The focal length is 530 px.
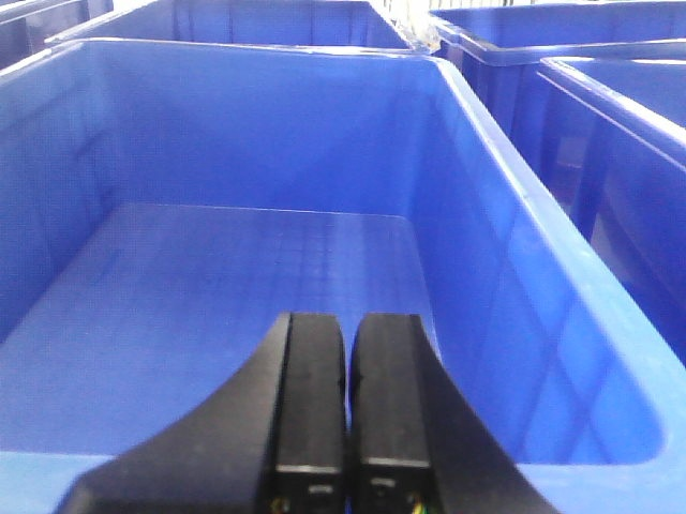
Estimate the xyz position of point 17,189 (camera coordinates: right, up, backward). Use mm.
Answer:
(-215, 30, -366)

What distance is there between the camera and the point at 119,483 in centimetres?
6.1

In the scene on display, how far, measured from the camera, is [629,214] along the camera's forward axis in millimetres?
368

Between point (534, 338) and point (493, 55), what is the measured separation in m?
0.417

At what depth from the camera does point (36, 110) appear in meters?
0.382

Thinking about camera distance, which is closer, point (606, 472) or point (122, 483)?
point (122, 483)

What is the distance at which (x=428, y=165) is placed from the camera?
45.2 centimetres

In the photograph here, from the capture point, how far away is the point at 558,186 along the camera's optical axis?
479 millimetres

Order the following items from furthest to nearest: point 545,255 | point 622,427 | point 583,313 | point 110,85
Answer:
point 110,85
point 545,255
point 583,313
point 622,427

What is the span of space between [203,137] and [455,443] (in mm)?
457

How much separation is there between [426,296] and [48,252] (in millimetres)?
293

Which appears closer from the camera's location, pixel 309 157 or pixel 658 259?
pixel 658 259

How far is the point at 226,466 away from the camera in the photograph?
6.5 cm

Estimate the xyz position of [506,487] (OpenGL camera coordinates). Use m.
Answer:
(0.022, -0.032, -0.067)

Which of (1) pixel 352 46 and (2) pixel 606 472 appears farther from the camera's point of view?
(1) pixel 352 46

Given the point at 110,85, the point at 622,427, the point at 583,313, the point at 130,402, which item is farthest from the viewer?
the point at 110,85

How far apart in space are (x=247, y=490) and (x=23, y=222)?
0.378 metres

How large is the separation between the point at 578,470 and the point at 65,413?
292 mm

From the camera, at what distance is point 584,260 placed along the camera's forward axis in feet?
0.637

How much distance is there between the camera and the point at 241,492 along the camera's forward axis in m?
0.060

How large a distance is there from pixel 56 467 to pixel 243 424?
0.059m

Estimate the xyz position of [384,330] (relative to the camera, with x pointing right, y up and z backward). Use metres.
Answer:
(0.011, -0.021, -0.112)

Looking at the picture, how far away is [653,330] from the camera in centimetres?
16.0
